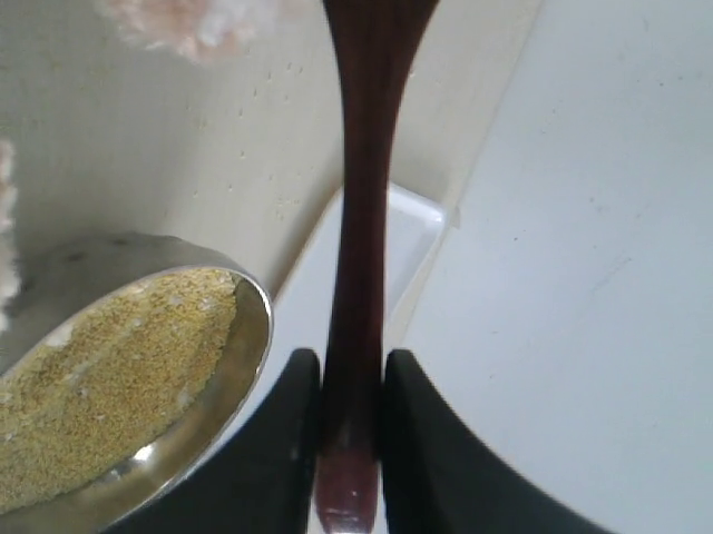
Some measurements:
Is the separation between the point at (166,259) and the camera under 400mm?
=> yep
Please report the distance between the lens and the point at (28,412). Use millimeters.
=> 211mm
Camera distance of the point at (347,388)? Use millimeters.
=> 104mm
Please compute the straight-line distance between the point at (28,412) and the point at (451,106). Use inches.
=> 13.6in
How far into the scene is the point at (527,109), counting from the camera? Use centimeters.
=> 47.5cm
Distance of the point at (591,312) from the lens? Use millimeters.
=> 479mm
